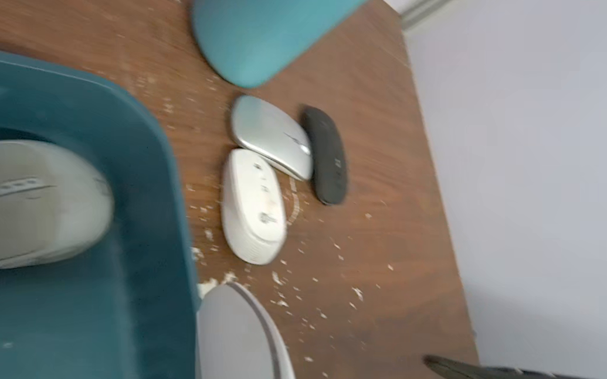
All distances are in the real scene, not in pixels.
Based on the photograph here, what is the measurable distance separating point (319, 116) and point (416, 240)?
0.864 ft

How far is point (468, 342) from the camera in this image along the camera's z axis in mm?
679

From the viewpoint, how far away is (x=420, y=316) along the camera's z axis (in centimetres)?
56.7

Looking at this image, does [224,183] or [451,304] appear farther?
[451,304]

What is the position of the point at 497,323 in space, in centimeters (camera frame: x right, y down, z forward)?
(33.0, 22.2, 73.4)

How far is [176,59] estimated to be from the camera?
33.5 cm

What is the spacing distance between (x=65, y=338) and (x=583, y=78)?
0.78 metres

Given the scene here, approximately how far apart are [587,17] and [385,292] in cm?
53.2

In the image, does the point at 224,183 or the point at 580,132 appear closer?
the point at 224,183

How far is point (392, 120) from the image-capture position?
2.204 feet

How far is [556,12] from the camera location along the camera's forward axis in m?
0.72

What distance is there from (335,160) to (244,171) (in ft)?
0.47

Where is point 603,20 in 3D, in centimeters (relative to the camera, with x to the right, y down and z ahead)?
(44.5, -23.7, 68.8)

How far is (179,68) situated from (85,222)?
17.7 centimetres

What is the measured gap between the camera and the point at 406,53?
81.8 centimetres

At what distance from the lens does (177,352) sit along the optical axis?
21.2 centimetres

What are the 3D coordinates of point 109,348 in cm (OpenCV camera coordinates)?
(-11.8, 9.1, 22.0)

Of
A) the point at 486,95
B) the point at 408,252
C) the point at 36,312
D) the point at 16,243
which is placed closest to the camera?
the point at 16,243

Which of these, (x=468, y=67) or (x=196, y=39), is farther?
(x=468, y=67)

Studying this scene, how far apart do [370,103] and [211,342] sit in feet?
1.86

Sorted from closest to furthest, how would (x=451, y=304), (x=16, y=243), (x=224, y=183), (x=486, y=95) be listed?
(x=16, y=243) → (x=224, y=183) → (x=451, y=304) → (x=486, y=95)

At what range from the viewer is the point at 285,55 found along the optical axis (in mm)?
353

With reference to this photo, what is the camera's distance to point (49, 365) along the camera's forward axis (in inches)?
7.60
